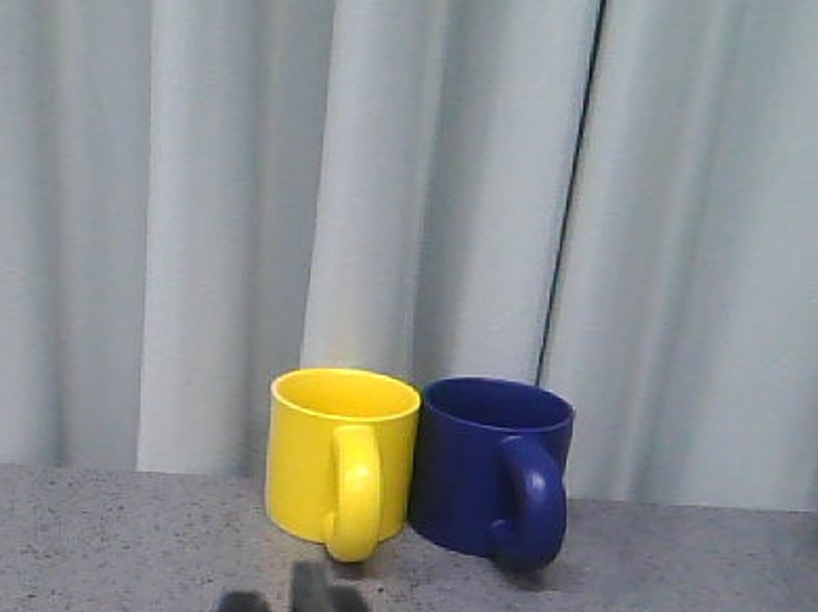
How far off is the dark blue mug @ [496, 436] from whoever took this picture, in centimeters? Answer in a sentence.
Along the camera's viewing axis, the dark blue mug @ [496, 436] is 56.9 centimeters out.
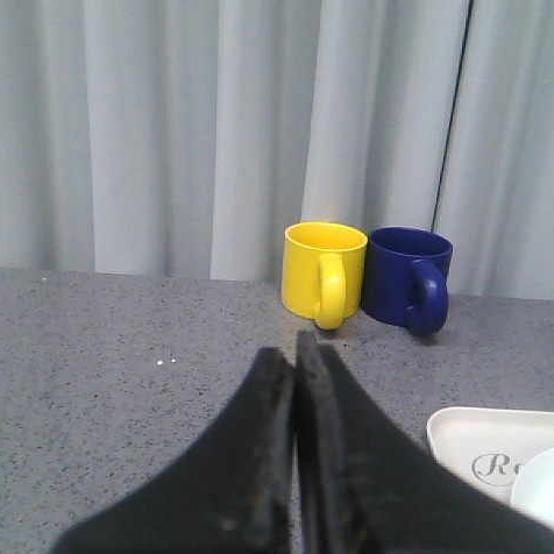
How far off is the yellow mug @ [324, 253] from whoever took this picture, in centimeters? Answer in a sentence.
Along the camera's viewing axis, the yellow mug @ [324, 253] is 57.2 centimeters out.
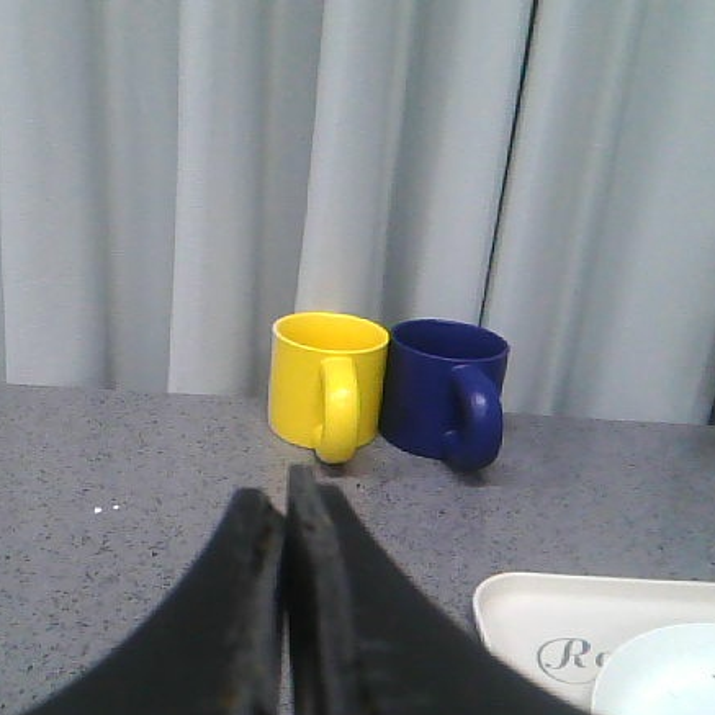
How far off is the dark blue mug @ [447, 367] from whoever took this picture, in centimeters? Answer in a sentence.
Along the camera's viewing axis, the dark blue mug @ [447, 367] is 57.0 centimeters out.
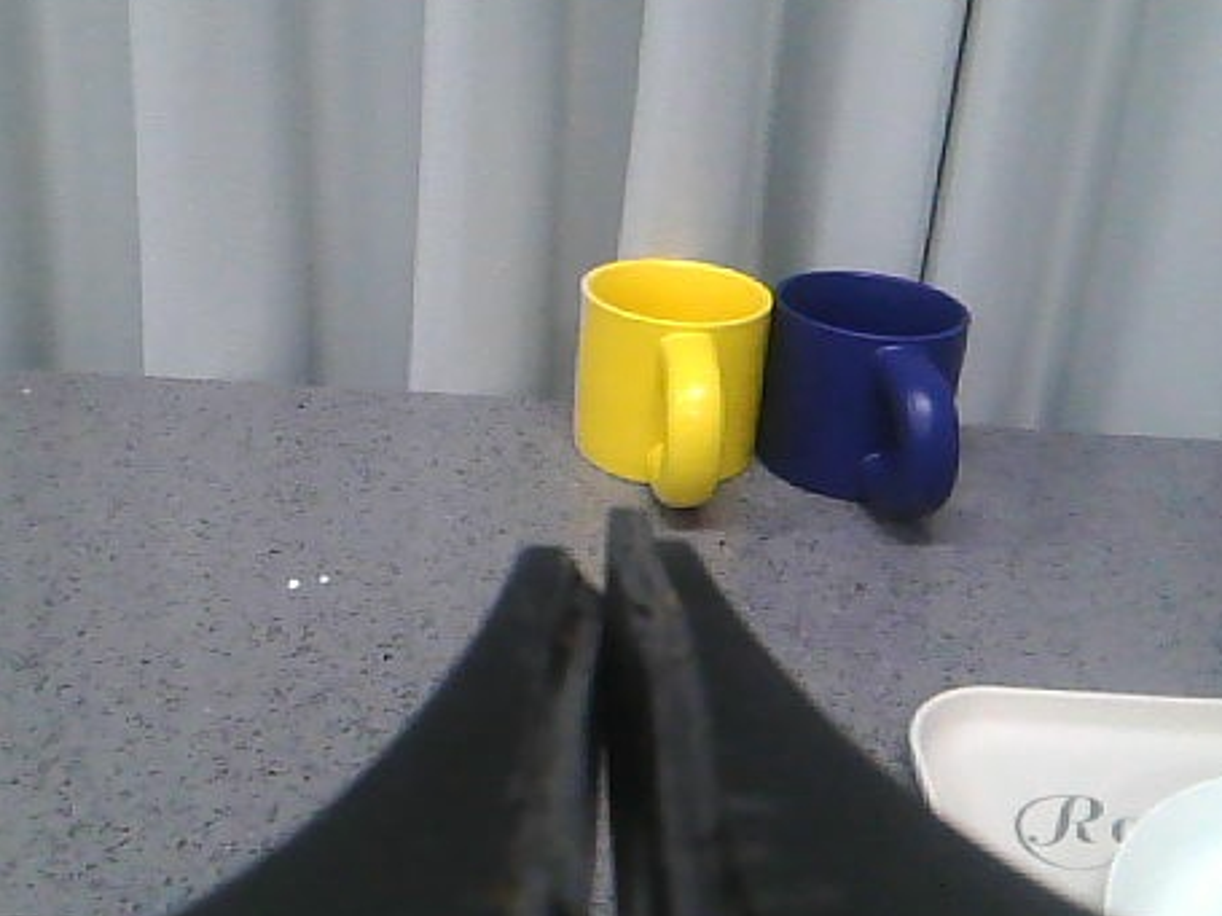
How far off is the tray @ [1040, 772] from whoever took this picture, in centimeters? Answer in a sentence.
Along the camera's viewing axis, the tray @ [1040, 772] is 42.9 centimeters out.
